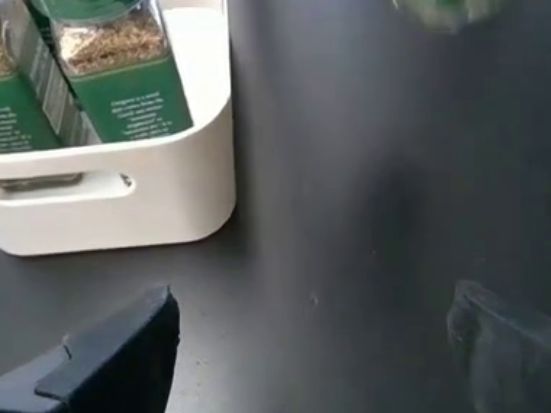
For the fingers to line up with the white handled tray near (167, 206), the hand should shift 2 inches left.
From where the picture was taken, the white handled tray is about 8 inches away.
